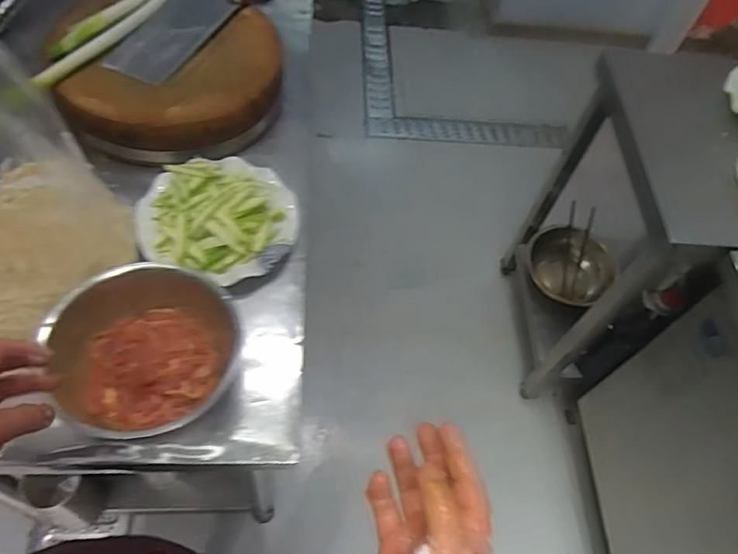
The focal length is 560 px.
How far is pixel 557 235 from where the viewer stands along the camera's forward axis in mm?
1617

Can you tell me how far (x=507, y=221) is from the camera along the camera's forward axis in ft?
6.193

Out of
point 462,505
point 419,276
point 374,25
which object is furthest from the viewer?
point 374,25

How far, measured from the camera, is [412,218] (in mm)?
1846

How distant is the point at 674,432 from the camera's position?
1464 mm

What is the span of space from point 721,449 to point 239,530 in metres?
1.231

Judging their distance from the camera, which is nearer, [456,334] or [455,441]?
[455,441]

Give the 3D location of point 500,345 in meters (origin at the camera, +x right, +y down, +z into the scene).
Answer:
(0.394, 0.206, 1.686)

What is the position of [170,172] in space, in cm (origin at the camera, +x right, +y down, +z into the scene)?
(-29.7, -15.6, 83.9)

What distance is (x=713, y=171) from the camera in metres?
1.085

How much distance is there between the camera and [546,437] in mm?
1587

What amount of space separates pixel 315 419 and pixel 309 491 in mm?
194

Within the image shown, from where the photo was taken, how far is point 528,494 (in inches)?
61.63

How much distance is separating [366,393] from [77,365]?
40.93 inches

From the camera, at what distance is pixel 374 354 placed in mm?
1678

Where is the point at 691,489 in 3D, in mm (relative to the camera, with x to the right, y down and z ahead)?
(823, 542, 1433)

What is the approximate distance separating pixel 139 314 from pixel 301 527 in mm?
930

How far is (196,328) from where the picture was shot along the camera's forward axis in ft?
2.388

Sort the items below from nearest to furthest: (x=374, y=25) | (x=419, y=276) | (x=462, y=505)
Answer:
(x=462, y=505)
(x=419, y=276)
(x=374, y=25)

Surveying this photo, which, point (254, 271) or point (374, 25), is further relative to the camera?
point (374, 25)

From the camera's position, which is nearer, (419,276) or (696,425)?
(696,425)

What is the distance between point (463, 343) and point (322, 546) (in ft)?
2.259

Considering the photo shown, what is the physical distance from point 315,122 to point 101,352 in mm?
1485
